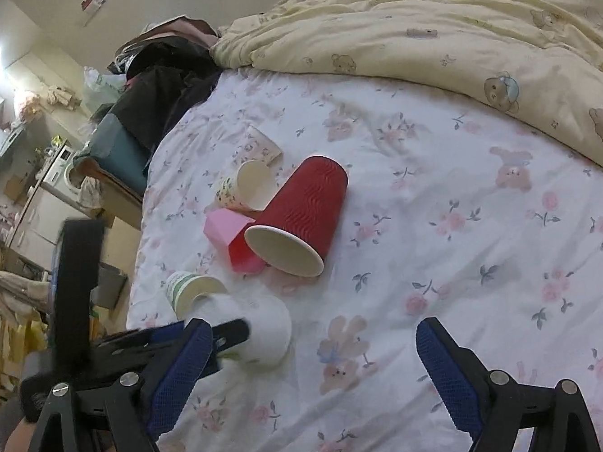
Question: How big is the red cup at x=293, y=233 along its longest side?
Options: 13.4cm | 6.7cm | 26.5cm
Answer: 13.4cm

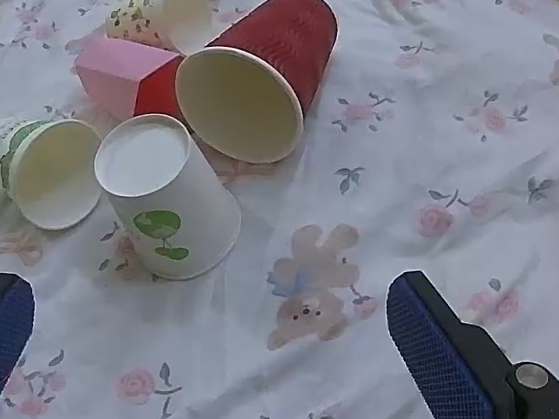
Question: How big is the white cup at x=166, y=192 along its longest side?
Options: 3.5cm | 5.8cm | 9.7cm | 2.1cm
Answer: 9.7cm

